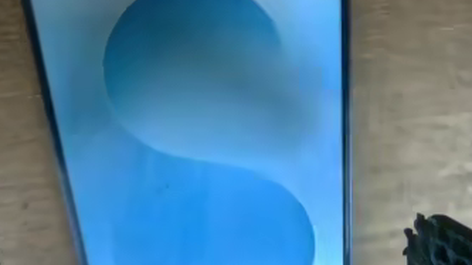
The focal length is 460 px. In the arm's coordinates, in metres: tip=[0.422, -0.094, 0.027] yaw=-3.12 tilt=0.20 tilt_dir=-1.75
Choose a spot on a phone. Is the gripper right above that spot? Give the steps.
Phone: pixel (186, 72)
Going straight down, the gripper lands at: (201, 169)
Gap right in the picture ≈ -0.004 m
Gap up in the picture ≈ 0.027 m
Picture right, in the arm's axes = (cos(yaw), sin(yaw)) = (cos(-3.12), sin(-3.12)) = (-1.000, -0.022)
Picture up, in the arm's axes = (-sin(yaw), cos(yaw)) = (0.022, -1.000)
Move = gap right * picture right + gap up * picture up = -0.004 * (-1.000, -0.022) + 0.027 * (0.022, -1.000) = (0.005, -0.027) m
New position = tip + move = (0.422, -0.094) + (0.005, -0.027) = (0.427, -0.121) m
Distance to move = sqrt(0.005^2 + (-0.027)^2) = 0.027 m
Lined up (within 0.02 m)? 0.027 >= 0.02, so no
